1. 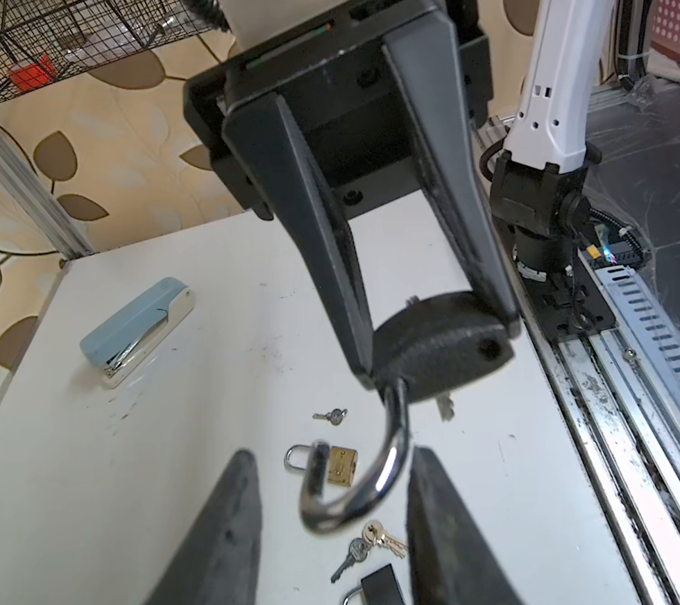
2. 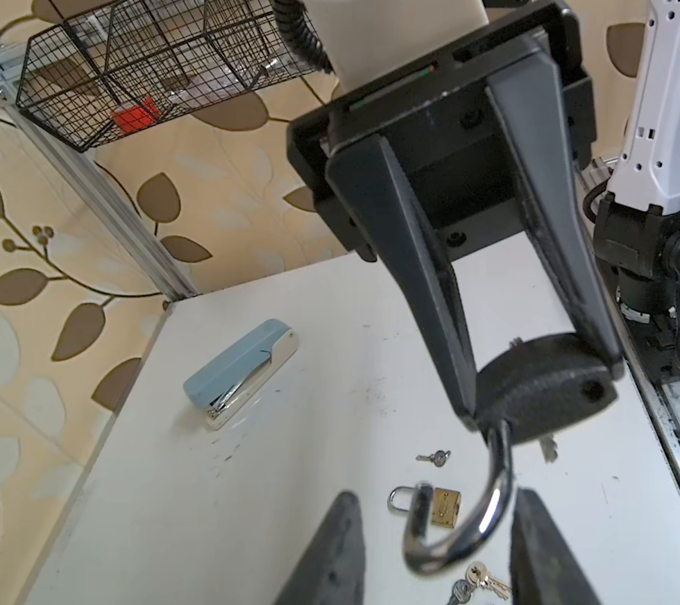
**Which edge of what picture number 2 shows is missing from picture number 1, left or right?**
left

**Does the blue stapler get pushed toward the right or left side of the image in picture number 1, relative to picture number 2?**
left

